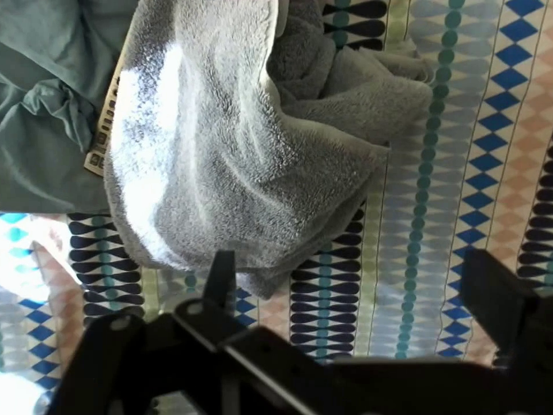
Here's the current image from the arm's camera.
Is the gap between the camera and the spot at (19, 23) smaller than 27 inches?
Yes
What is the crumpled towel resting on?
The towel is resting on a colourful patterned fabric.
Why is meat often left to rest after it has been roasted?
Resting allows the juices to redistribute, so the meat stays moist when it is carved.
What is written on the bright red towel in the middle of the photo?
The towel is grey, not red.
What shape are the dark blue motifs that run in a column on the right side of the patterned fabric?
The dark blue motifs are diamond-shaped.
